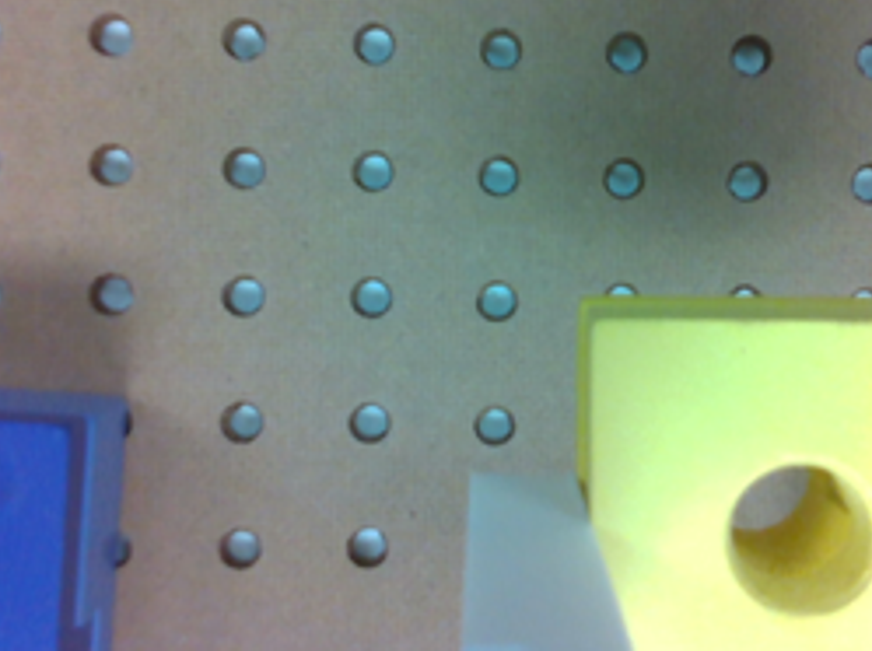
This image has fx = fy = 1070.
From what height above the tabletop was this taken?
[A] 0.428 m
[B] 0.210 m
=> [B] 0.210 m
